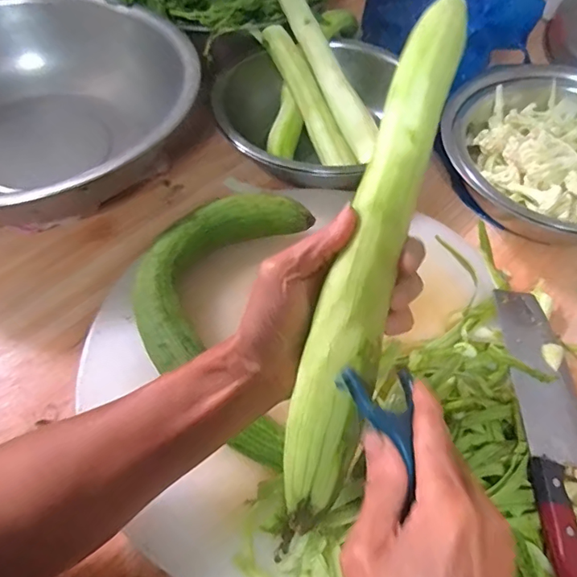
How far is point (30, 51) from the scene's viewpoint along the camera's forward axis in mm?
680

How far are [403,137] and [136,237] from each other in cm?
36.4

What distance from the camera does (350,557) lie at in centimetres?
24.4

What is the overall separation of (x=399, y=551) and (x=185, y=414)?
16.3 cm

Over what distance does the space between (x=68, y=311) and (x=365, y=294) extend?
36.0 centimetres

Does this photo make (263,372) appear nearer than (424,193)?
Yes

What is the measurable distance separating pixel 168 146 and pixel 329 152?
20.9 cm

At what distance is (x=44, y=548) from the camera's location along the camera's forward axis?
0.339m

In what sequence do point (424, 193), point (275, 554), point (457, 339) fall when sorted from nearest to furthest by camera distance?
1. point (275, 554)
2. point (457, 339)
3. point (424, 193)

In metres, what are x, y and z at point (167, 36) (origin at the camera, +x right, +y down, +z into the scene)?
(-0.133, -0.288, 0.607)

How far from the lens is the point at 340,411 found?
0.988 ft

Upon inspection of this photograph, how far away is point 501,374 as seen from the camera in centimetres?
44.8

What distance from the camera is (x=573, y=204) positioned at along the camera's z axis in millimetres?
537

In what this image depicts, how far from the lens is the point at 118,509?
354 millimetres

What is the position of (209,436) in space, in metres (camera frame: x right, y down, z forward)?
(-0.050, 0.098, 0.354)

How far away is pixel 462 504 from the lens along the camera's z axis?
23.3 centimetres

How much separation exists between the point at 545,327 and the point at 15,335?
52.6 centimetres

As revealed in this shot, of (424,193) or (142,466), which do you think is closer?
(142,466)

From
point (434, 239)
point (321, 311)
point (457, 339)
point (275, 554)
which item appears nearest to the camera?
point (321, 311)

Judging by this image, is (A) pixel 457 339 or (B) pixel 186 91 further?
(B) pixel 186 91

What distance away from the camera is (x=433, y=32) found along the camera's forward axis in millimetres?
377

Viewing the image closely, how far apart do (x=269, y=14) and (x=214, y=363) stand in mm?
527

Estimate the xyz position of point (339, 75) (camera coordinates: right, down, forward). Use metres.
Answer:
(0.067, -0.272, 0.644)
